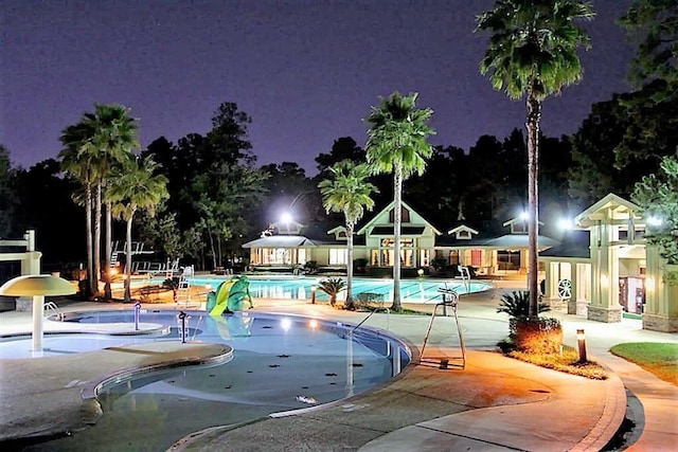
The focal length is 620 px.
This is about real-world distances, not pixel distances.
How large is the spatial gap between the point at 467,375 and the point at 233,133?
4695 cm

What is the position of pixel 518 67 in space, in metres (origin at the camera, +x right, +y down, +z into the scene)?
(4.10, -3.63, 14.11)

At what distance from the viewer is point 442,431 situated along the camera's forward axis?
26.7ft

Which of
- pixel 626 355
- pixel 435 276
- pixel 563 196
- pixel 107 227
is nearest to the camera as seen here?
pixel 626 355

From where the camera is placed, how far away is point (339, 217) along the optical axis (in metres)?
59.1

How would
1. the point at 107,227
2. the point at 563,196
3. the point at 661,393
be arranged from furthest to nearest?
the point at 563,196, the point at 107,227, the point at 661,393

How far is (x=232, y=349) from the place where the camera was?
15.9 metres

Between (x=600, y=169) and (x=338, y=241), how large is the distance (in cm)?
2122

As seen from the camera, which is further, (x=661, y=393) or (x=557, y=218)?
(x=557, y=218)

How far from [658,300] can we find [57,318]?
19.8 metres

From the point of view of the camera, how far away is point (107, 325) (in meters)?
20.1

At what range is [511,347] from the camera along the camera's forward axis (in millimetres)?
14539

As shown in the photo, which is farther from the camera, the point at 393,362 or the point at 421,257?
the point at 421,257

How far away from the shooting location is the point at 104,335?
730 inches

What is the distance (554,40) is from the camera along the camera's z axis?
1446cm

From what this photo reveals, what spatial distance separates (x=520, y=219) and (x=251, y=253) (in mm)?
21793

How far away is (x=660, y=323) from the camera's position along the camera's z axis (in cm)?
1777

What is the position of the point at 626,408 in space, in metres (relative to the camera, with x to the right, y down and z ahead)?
(4.52, 2.86, 9.71)

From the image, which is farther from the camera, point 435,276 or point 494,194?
point 494,194

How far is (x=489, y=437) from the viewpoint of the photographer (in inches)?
307

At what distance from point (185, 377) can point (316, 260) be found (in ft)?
121

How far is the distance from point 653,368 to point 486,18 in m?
8.72

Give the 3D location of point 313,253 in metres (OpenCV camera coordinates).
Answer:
(-2.14, 2.27, 50.91)
